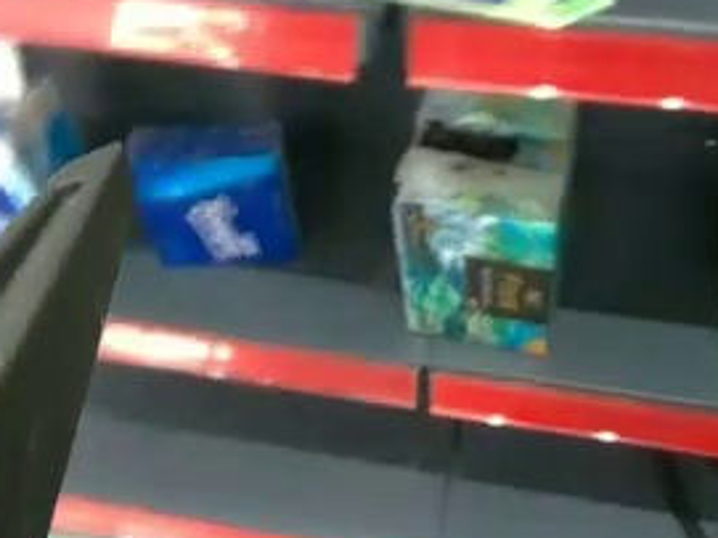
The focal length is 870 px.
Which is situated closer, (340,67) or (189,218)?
(340,67)

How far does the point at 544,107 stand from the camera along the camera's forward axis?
744 millimetres

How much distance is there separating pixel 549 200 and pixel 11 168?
516mm

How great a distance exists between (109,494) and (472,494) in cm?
53.1

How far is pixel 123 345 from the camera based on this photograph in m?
0.92

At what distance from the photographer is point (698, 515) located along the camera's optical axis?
1103mm

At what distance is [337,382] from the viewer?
866 millimetres

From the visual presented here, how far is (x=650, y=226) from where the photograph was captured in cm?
91.2

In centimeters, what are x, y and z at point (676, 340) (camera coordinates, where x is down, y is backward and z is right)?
(6.8, -82.0, 30.6)

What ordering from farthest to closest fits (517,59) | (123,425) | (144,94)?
1. (123,425)
2. (144,94)
3. (517,59)

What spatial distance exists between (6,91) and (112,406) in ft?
2.25

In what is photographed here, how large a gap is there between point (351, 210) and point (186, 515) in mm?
548

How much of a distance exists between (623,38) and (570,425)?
0.43m

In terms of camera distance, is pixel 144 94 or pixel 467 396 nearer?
pixel 467 396

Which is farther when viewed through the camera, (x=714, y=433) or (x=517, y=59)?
(x=714, y=433)

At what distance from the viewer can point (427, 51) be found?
51.3 centimetres

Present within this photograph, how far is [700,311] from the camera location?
83.8cm

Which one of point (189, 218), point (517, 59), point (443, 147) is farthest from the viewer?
point (189, 218)

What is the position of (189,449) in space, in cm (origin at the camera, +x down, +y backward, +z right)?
(26.7, -132.4, -25.1)

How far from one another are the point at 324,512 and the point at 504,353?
0.49m

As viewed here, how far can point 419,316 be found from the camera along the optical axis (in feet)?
2.73

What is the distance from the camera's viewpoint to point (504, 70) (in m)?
0.51

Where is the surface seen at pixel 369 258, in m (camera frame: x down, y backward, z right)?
(-0.012, -0.928, 0.012)
